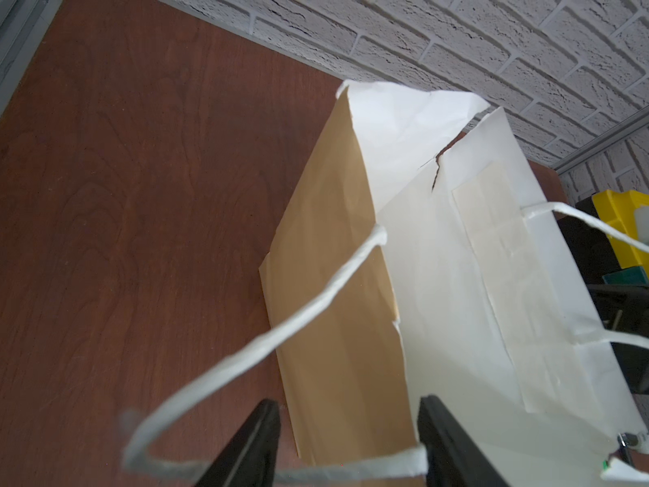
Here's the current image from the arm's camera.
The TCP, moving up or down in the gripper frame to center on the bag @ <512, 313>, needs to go 3.4 cm down.
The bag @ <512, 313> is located 14.4 cm from the end effector's fingertips.
